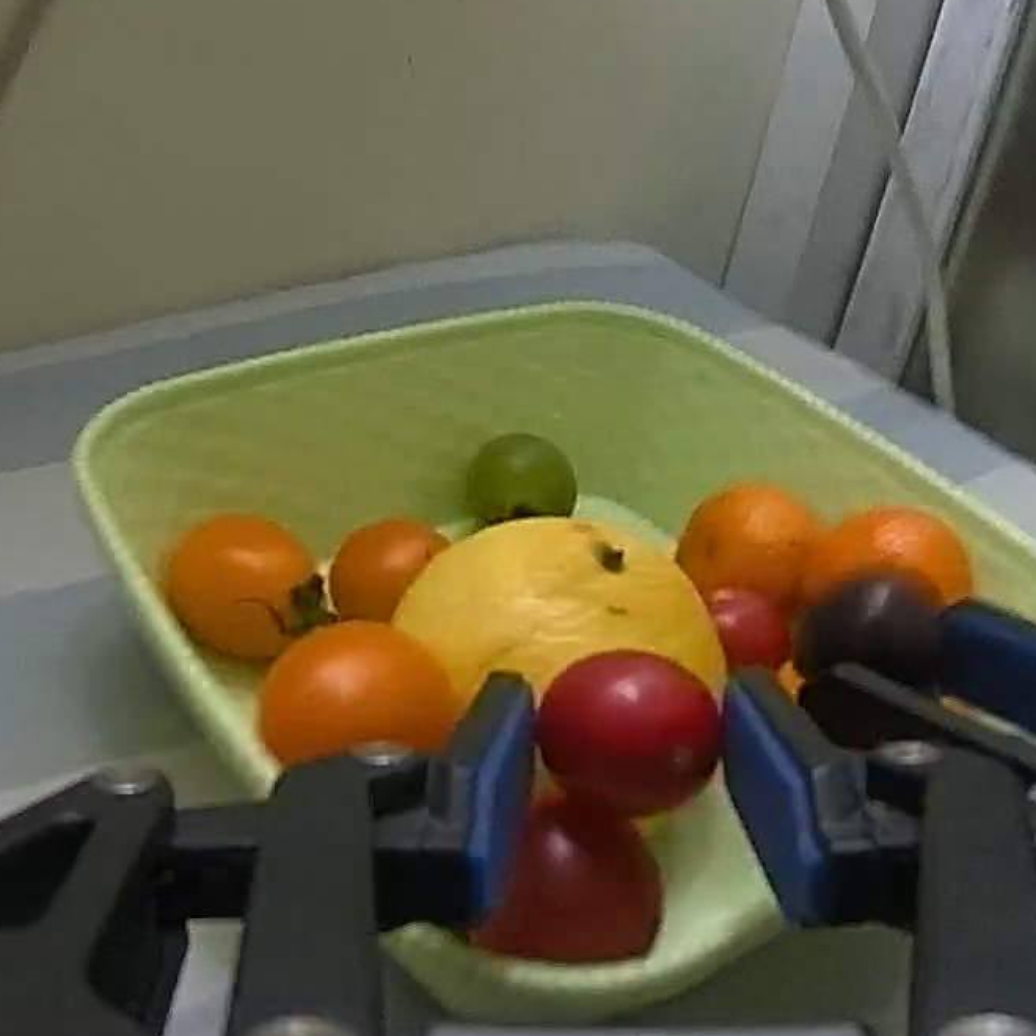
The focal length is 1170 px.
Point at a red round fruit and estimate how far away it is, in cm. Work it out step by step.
Position in the image: (630, 727)
Edge pixels: (591, 798), (669, 659)
Apparent span = sqrt((669 - 591)^2 + (798 - 659)^2) = 159 px
True span ≈ 2.2 cm
Distance = focal length * true span / apparent span = 1170 * 2.2 / 159 = 16.2 cm
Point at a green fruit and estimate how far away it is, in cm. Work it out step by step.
Position in the image: (517, 479)
Edge pixels: (466, 482), (574, 470)
Apparent span = sqrt((574 - 466)^2 + (482 - 470)^2) = 109 px
True span ≈ 2.7 cm
Distance = focal length * true span / apparent span = 1170 * 2.7 / 109 = 29.0 cm
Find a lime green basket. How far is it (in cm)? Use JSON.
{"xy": [333, 437], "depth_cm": 27.9}
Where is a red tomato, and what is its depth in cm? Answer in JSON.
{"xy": [760, 628], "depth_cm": 24.6}
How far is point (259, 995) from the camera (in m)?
0.062
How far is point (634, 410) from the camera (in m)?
0.329
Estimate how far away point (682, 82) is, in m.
0.518
